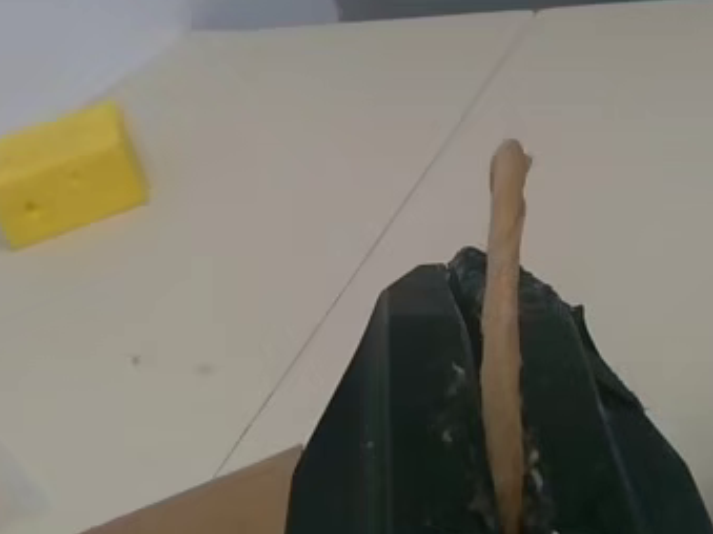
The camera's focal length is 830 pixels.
Operator: quick check: pixel (28, 259) or pixel (680, 501) closer to cam?
Robot: pixel (680, 501)
Operator: i need the depth for pixel (341, 436)
Robot: 0.067 meters
Operator: Tell me how far into the scene pixel (156, 379) sits, measured from the camera.
Robot: 0.438 meters
Operator: If you measured from the camera, how much farther would pixel (406, 249) be than pixel (291, 385)?
Robot: 0.068 meters
Operator: Could you work out the distance between pixel (406, 249) and pixel (291, 385)?
Robot: 0.112 meters
Operator: What is the depth value of pixel (566, 343)?
Robot: 0.071 meters
Operator: How far are pixel (680, 501) and pixel (156, 379) from each other?
Robot: 0.398 meters
Operator: What distance separates pixel (341, 436) from pixel (28, 259)?
Robot: 0.566 meters
